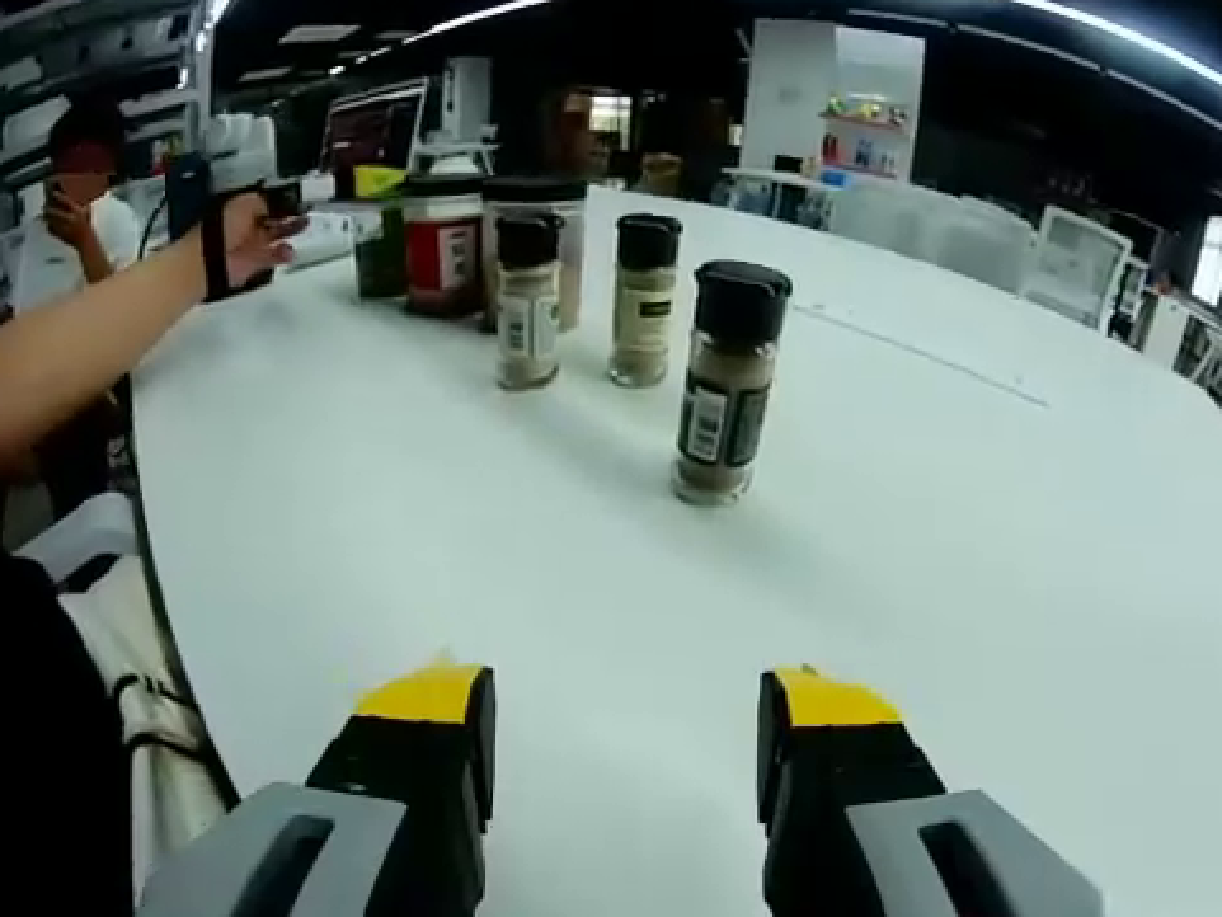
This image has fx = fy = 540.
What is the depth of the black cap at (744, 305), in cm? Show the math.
True size: about 3.4 cm
Edges: (698, 299), (784, 311)
Size in pixels = sqrt((784 - 698)^2 + (311 - 299)^2) = 87 px
Distance from the camera = focal length * true size / size in pixels = 540 * 3.4 / 87 = 21.1 cm
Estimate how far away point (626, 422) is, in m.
0.314
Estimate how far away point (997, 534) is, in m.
0.237
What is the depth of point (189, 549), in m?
0.187
